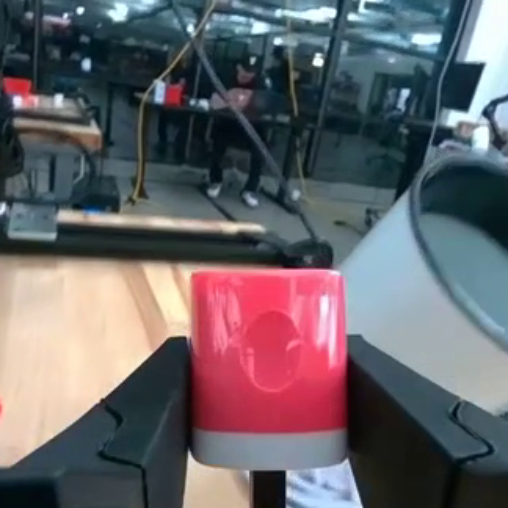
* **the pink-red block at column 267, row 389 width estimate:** 0.026 m
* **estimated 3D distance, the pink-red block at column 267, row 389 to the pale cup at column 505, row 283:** 0.217 m
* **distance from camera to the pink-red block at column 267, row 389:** 0.084 m
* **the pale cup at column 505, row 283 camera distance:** 0.255 m
